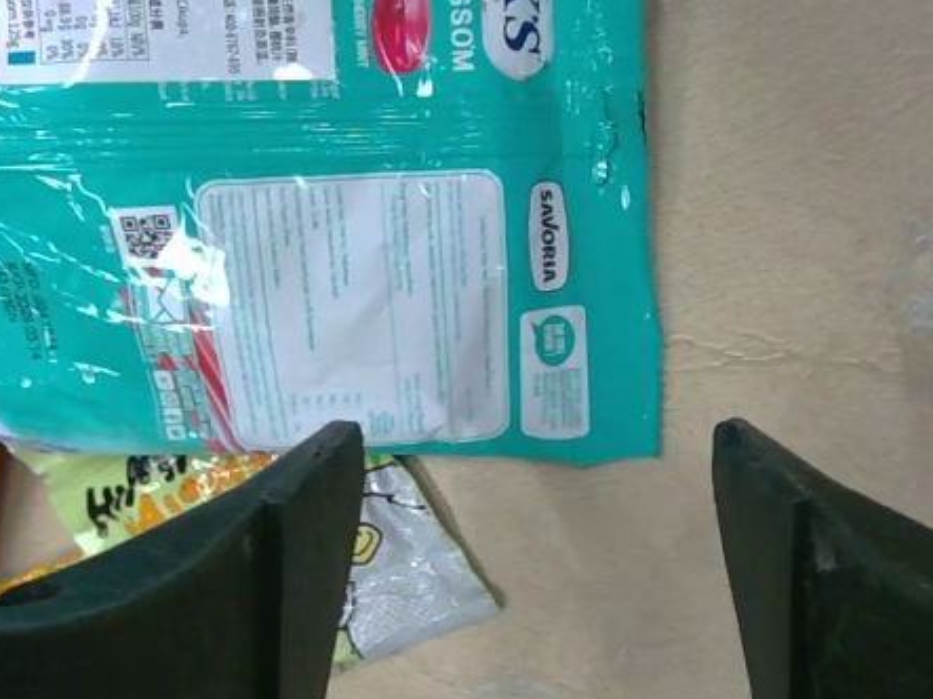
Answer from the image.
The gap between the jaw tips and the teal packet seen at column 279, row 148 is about 7.1 centimetres.
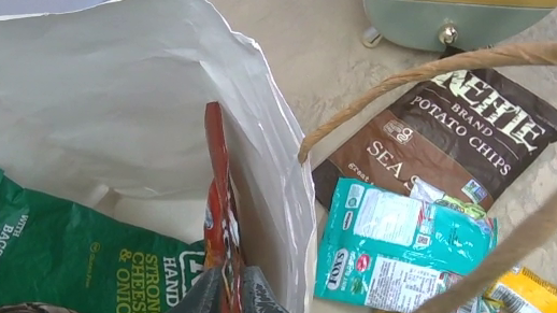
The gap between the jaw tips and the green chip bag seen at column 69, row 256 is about 24.0 centimetres.
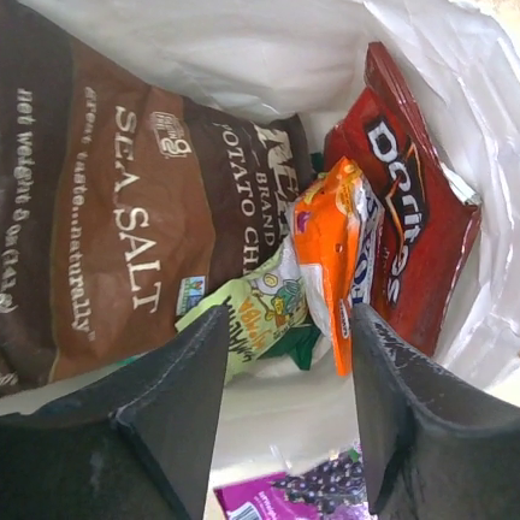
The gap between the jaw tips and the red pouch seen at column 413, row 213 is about 17.2 centimetres.
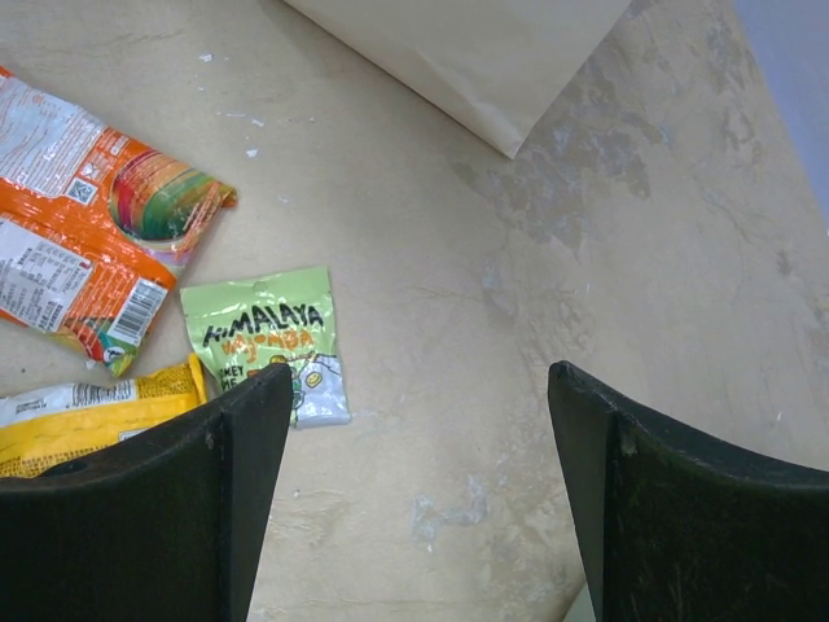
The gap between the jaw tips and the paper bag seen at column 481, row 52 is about 23.5 centimetres.
